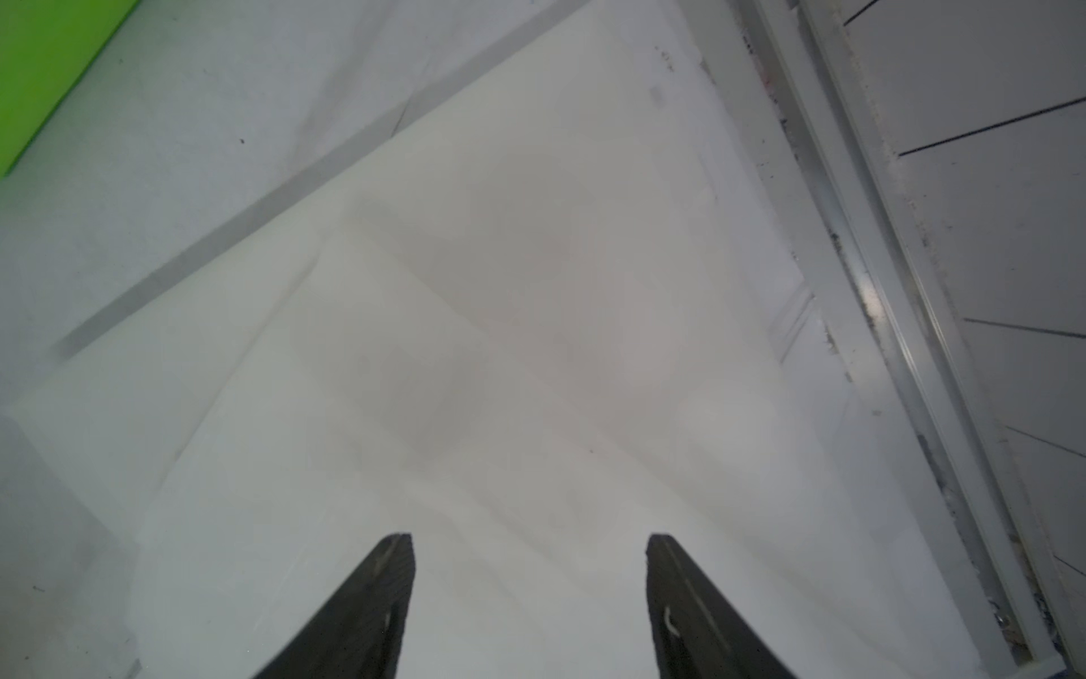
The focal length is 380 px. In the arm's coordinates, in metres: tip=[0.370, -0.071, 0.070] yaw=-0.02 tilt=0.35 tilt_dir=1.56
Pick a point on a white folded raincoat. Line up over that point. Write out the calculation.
White folded raincoat: at (529, 294)
Where the gripper would land: (533, 461)
Gap right in the image: about -0.001 m
Gap up in the image: about 0.061 m
Image right, in the arm's axes = (cos(yaw), sin(yaw)) = (cos(-0.02), sin(-0.02)) = (1.000, -0.020)
Image up, in the arm's axes = (-sin(yaw), cos(yaw)) = (0.020, 1.000)
Move = gap right * image right + gap up * image up = -0.001 * (1.000, -0.020) + 0.061 * (0.020, 1.000) = (0.000, 0.061) m
New position = tip + move = (0.370, -0.071) + (0.000, 0.061) = (0.370, -0.010) m
Distance to move = sqrt(0.000^2 + 0.061^2) = 0.061 m
Lined up to begin with (within 0.02 m)? 0.061 >= 0.02, so no
